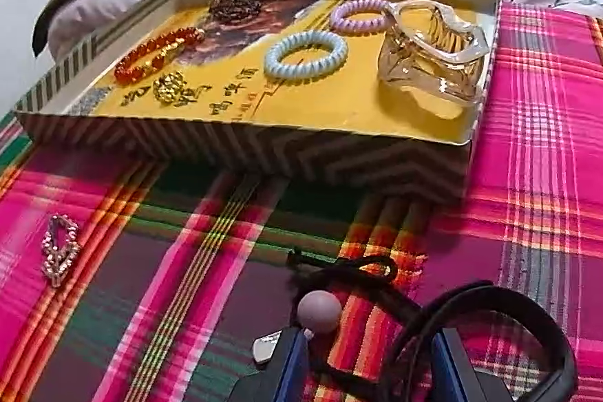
farthest of the plaid cloth and the pink bead at 317,312: the plaid cloth
the pink bead at 317,312 width: 1.5 centimetres
